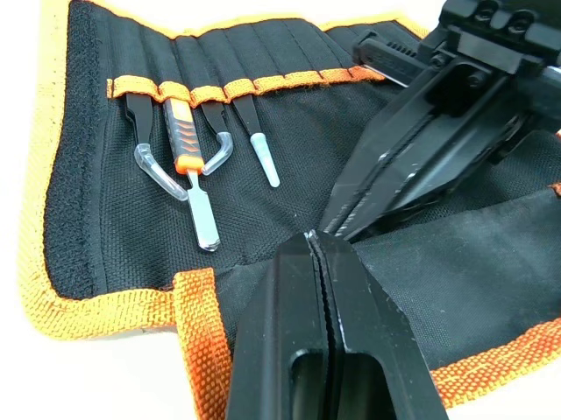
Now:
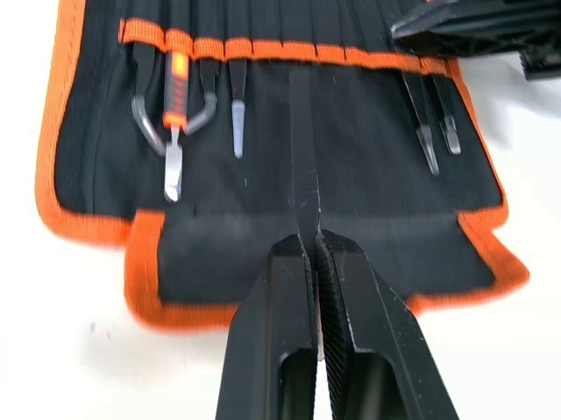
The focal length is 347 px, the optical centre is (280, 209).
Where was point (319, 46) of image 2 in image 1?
[321, 71]
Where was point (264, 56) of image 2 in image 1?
[269, 89]
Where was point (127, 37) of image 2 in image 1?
[117, 91]
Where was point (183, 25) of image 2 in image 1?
[175, 78]
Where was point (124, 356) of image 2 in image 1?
out of view
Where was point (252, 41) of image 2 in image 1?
[252, 79]
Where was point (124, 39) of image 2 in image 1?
[115, 93]
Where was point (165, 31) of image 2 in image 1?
[157, 83]
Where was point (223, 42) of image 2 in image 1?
[221, 86]
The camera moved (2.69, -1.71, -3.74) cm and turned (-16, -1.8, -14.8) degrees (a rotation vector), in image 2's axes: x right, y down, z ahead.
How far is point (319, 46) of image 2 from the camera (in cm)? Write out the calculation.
Same point in image 1: (321, 71)
Lens distortion: small
Corrected for the turn = (321, 71) rotated by (16, 1.8, 14.8) degrees = (394, -39)
Parallax in y = -39 − 46 = -85 px
Pixels from centre = -39 − 209 = -248 px
Depth = (focal length × move down − pixels from centre × move ahead) / parallax = (347 × (-1.71) − (-248) × (-3.74)) / (-85) = (-593.37 − 927.52) / (-85) = -1520.89 / (-85) = 17.9 cm
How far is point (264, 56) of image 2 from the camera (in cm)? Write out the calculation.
Same point in image 1: (269, 89)
Lens distortion: small
Corrected for the turn = (269, 89) rotated by (16, 1.8, 14.8) degrees = (329, -31)
Parallax in y = -31 − 56 = -87 px
Pixels from centre = -31 − 209 = -240 px
Depth = (focal length × move down − pixels from centre × move ahead) / parallax = (347 × (-1.71) − (-240) × (-3.74)) / (-87) = (-593.37 − 897.6) / (-87) = -1490.97 / (-87) = 17.1 cm
